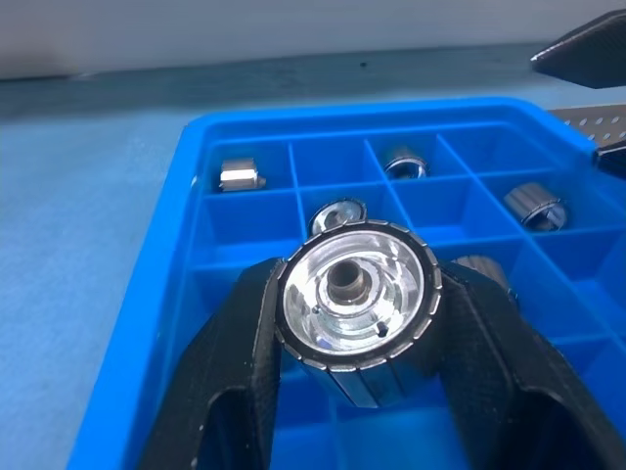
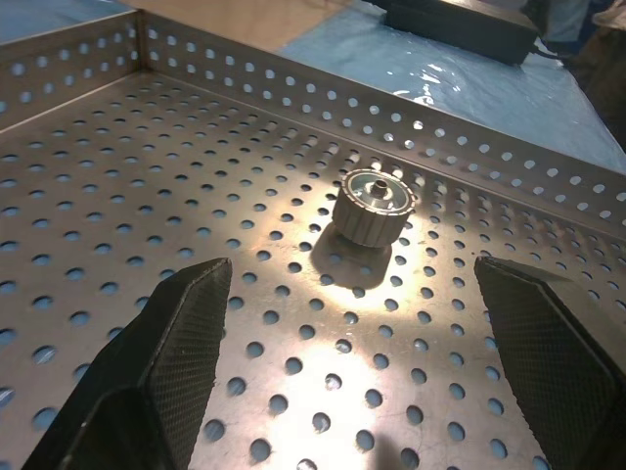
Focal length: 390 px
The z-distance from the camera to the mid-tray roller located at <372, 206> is 176 millimeters.
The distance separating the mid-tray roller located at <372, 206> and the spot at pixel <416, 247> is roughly 42 millimeters.
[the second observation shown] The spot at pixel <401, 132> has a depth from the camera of 259 millimeters.
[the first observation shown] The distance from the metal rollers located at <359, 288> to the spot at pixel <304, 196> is 134 millimeters.
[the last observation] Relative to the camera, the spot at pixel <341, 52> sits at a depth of 421 millimeters.
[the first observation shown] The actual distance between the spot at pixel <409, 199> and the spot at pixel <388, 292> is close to 150 millimeters.
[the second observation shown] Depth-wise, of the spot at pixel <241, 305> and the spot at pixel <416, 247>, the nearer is the spot at pixel <241, 305>.
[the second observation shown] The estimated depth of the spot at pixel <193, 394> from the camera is 74 millimeters.
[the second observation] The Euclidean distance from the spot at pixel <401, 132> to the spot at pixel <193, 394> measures 226 millimeters.
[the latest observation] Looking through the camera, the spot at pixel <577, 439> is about 64 millimeters away.
